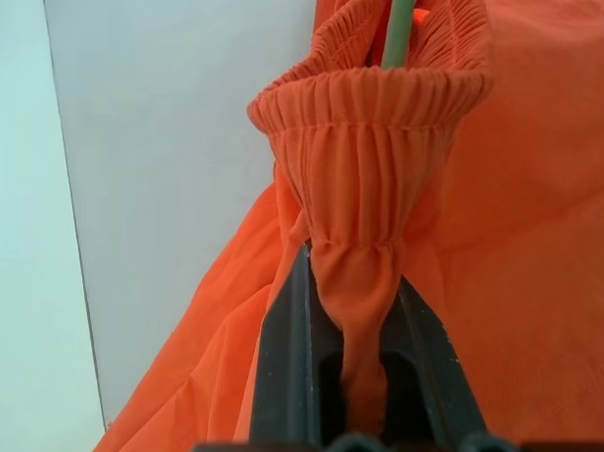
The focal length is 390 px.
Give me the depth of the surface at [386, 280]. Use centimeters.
6.7 cm

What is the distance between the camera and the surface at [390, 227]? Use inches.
2.6 in

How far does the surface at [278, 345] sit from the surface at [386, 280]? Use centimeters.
2.1 cm

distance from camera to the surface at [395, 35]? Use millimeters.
95 mm

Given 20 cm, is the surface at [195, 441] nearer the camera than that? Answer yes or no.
yes

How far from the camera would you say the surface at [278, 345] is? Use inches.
2.5 in

